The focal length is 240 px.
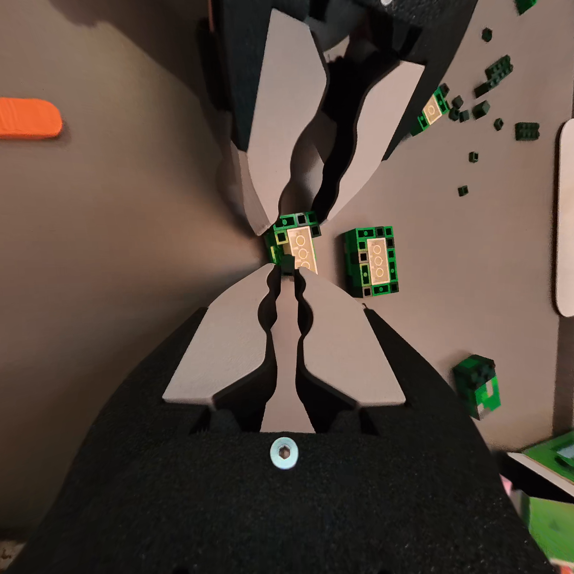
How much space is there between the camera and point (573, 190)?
0.279m

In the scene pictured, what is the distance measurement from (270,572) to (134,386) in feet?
0.169

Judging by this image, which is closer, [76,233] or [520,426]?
[76,233]

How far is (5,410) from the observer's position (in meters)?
0.116

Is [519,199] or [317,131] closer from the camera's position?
[317,131]

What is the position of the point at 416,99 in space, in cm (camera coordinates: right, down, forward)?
(5.9, -8.5, 10.9)

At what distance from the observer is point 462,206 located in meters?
0.222

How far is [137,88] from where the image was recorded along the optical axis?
12.8 centimetres

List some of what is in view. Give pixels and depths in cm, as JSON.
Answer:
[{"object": "tiny dark green brick", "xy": [287, 264], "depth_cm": 13.7}, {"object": "green cube", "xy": [476, 385], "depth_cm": 21.6}, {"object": "green booklet", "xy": [546, 459], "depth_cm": 25.8}]

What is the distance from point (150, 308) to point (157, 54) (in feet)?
0.453

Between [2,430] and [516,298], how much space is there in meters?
0.413

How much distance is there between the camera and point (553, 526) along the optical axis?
21.0cm

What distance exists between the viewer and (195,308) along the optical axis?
145 millimetres

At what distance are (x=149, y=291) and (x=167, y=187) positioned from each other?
0.195 ft

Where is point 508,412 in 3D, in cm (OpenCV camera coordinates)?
(24.4, 13.8, 26.5)

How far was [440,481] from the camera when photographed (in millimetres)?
46

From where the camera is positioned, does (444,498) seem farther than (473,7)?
No

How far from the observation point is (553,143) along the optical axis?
267mm
